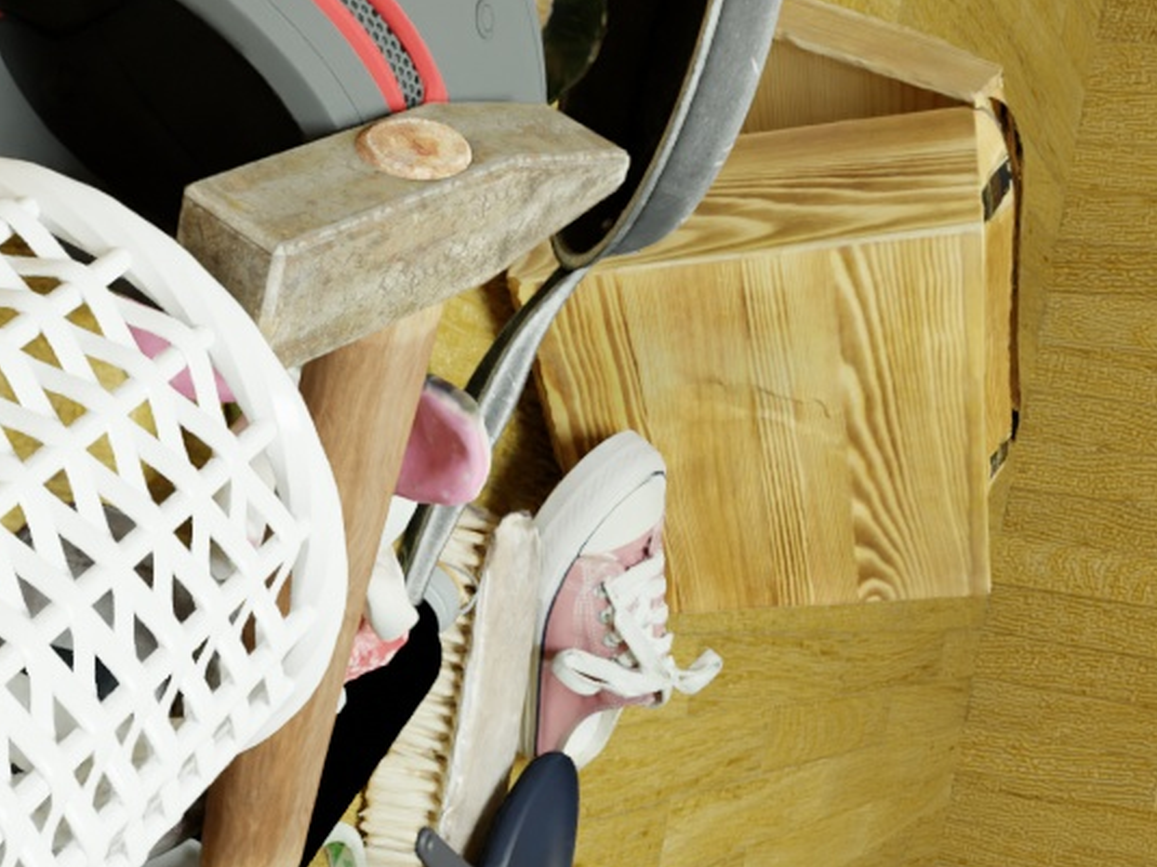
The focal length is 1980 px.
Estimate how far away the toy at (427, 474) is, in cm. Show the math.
Edge pixels: (137, 327), (360, 676)
Physical size ≈ 15.9 cm
Size in the image = √((360 − 137)² + (676 − 327)²) = 414 px
Distance = focal length × physical size / size in the image = 1980 × 15.9 / 414 = 76.0 cm
